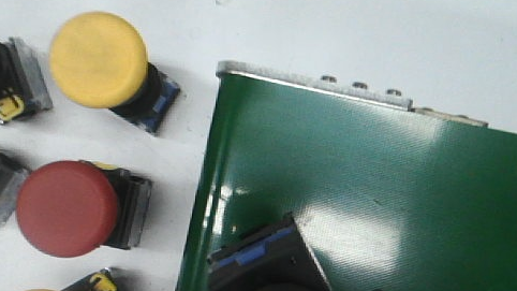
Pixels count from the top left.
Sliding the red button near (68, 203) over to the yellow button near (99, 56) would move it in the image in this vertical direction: up.
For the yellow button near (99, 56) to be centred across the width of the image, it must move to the right.
